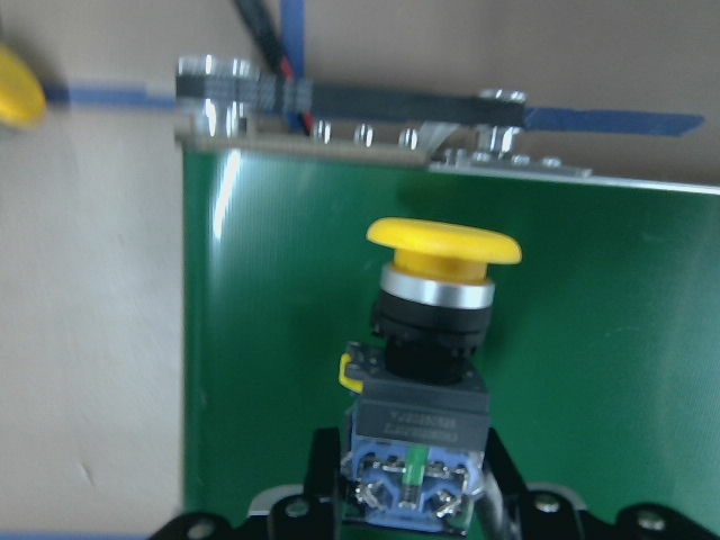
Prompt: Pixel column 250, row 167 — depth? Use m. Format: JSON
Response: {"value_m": 0.165}

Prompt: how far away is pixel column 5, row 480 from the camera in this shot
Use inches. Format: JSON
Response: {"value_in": 10.8}

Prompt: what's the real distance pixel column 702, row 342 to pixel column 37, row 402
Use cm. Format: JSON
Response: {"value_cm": 29.9}

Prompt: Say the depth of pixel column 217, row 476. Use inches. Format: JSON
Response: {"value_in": 7.7}

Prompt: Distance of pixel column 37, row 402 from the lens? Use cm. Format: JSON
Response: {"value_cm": 26.2}

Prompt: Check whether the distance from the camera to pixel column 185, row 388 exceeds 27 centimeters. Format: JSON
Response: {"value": false}

